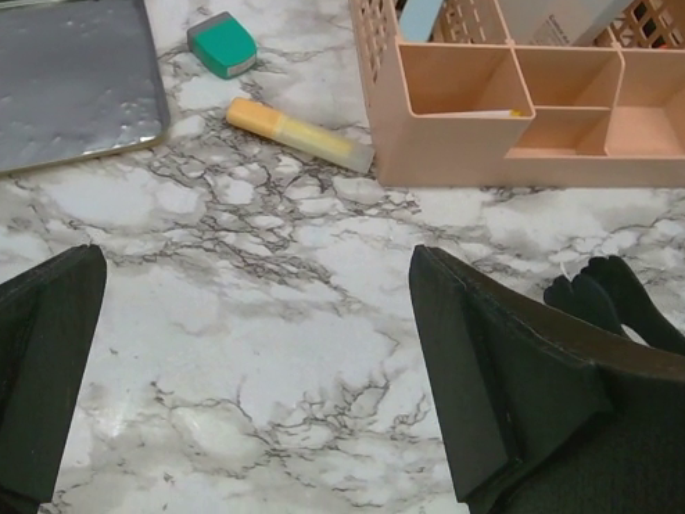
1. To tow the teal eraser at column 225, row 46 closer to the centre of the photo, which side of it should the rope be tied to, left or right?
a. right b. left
a. right
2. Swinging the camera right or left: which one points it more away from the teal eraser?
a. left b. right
b. right
